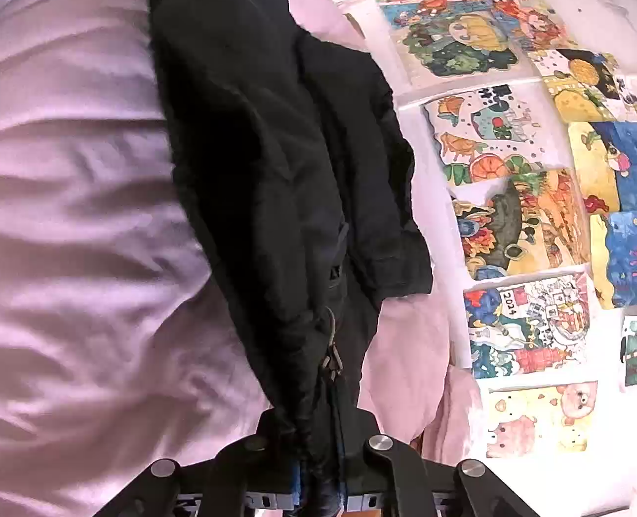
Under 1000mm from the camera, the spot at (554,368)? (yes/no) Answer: Yes
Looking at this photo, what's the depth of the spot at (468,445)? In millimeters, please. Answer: I'd estimate 412mm.
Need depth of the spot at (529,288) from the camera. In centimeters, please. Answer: 65.4cm or so.
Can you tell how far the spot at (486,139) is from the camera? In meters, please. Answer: I'd say 0.681m.
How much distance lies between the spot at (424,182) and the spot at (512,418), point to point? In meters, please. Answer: 0.727m or so.
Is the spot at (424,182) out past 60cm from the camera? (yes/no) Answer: Yes
